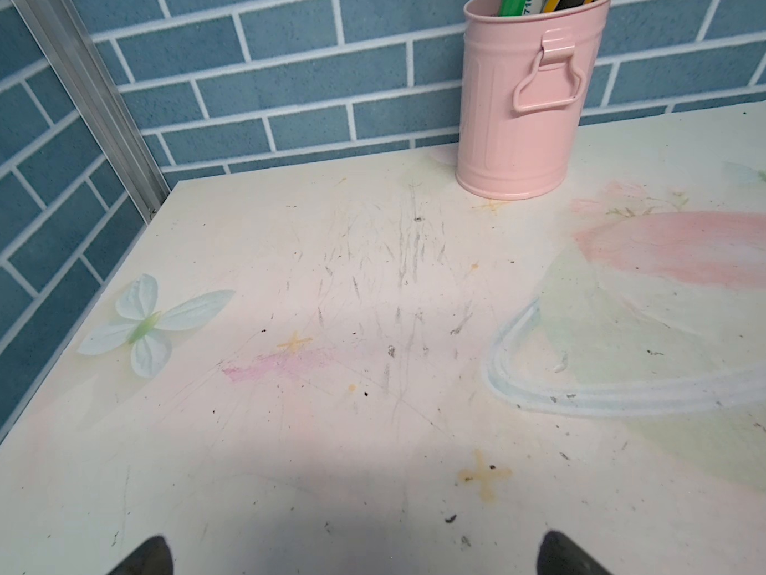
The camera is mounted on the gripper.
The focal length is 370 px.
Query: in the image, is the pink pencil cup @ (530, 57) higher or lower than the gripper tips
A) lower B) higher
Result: B)
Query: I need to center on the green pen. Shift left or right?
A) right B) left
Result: A)
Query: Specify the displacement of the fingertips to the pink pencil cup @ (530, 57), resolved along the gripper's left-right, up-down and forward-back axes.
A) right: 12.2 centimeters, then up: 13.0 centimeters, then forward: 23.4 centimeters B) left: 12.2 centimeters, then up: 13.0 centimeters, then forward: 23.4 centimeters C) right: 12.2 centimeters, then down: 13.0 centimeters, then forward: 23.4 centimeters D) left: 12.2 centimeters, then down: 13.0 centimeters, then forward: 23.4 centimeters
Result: A)
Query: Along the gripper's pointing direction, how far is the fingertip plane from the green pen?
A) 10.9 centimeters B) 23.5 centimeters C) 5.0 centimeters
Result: B)
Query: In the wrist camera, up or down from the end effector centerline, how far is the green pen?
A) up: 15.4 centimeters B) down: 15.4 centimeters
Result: A)
